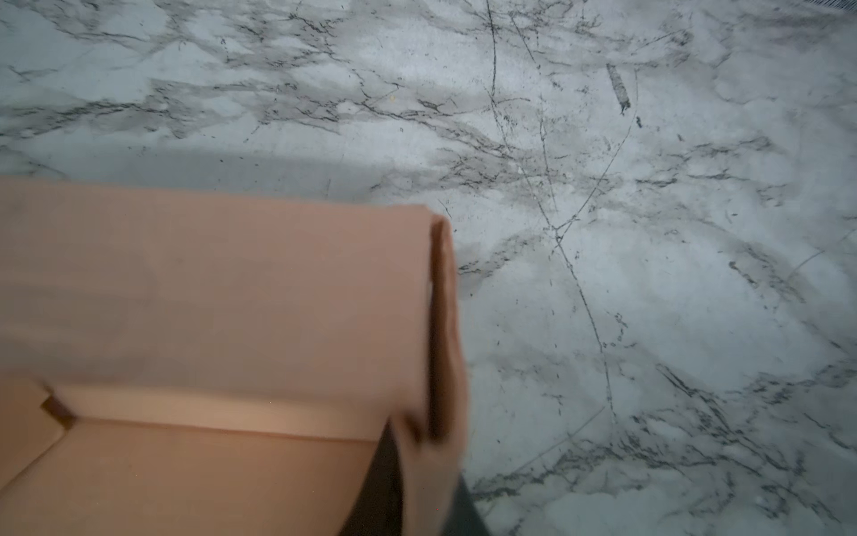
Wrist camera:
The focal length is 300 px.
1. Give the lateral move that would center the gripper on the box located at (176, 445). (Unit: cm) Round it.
Left 9 centimetres.
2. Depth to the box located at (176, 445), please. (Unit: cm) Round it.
12 centimetres.
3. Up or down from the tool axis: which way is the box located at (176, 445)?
Down.
